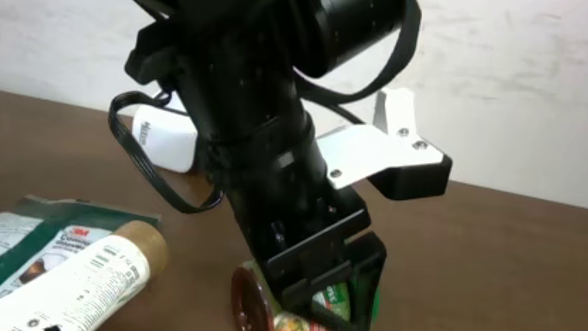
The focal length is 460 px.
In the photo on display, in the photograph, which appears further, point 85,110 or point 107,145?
point 85,110

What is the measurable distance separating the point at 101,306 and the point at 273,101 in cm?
18.6

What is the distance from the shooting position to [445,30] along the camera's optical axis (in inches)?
21.74

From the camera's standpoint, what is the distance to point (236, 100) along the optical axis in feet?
0.70

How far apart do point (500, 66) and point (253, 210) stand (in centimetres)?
42.7

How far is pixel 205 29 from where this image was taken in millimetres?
194

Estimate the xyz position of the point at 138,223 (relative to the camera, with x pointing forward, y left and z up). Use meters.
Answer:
(0.361, 0.124, -0.047)

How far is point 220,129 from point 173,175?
33.6 cm

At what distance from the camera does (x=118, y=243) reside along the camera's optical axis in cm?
33.5

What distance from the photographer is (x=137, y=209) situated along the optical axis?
0.46 metres

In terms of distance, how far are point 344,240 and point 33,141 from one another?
1.606 feet

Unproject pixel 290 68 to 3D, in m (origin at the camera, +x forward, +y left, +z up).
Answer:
(0.230, 0.002, 0.047)

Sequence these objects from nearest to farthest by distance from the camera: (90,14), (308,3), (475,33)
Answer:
1. (308,3)
2. (475,33)
3. (90,14)

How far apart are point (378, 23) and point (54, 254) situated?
0.30 meters

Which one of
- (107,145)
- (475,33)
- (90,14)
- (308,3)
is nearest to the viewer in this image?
(308,3)

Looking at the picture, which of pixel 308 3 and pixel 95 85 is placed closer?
pixel 308 3

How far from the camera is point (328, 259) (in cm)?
24.5

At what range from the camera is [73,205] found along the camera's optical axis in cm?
44.4

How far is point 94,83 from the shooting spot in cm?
69.6

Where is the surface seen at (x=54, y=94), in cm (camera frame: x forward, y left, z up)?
(72.1, 37.6, 11.1)

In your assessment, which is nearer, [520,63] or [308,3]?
[308,3]

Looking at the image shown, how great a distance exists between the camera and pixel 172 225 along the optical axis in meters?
0.44

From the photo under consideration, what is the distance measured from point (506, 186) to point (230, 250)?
0.39m
